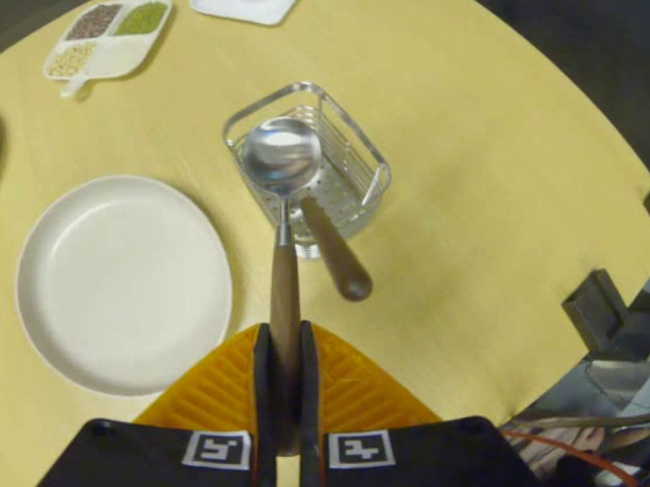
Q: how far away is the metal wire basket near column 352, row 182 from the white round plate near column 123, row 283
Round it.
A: 0.22 meters
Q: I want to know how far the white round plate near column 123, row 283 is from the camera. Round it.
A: 0.29 meters
